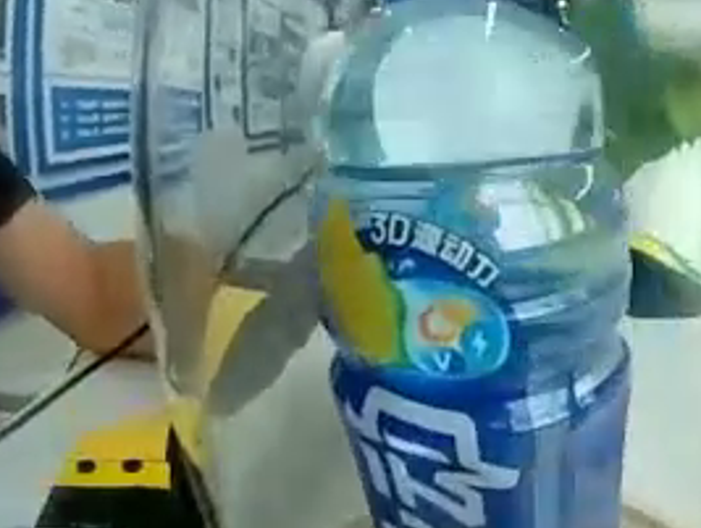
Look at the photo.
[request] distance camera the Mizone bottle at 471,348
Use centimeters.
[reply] 9.1 cm
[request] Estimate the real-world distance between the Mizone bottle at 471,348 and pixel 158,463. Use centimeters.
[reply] 5.9 cm
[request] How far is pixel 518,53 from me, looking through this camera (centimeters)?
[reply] 8.9 cm
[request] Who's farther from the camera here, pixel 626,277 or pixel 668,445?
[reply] pixel 668,445
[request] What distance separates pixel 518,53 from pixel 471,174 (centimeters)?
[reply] 2.4 cm
